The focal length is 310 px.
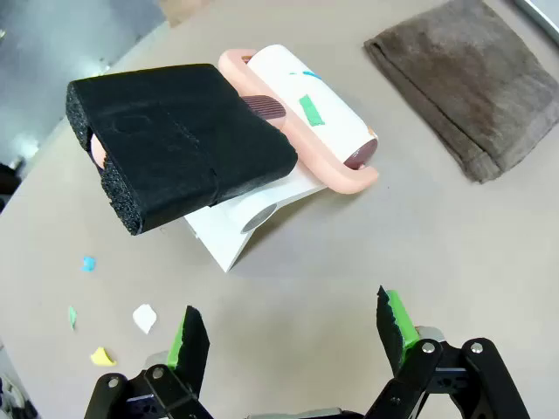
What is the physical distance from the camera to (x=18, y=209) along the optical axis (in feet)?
0.926

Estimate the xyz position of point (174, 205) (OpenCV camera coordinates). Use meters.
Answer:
(-0.038, -0.007, 0.104)

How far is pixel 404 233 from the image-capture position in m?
0.232

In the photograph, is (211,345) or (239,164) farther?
(211,345)

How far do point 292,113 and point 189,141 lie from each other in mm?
80

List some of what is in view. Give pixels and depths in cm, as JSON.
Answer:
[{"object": "lint roller", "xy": [306, 113], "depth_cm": 17.9}, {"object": "folded brown cloth", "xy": [463, 84], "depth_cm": 22.8}]

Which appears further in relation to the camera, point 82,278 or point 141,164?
point 82,278

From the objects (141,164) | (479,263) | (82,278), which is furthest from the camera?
(82,278)

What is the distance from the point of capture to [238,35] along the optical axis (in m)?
0.268

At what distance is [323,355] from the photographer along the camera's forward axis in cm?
22.9

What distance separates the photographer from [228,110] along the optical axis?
142 millimetres

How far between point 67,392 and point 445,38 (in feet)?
1.746

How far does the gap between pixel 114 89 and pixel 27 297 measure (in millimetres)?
307

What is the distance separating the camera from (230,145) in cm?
13.0

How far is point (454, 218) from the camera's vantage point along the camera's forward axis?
0.747 ft

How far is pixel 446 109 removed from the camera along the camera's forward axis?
0.227 m

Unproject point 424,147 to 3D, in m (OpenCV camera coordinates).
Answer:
(0.113, -0.065, 0.236)

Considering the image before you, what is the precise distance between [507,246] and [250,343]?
0.745 ft
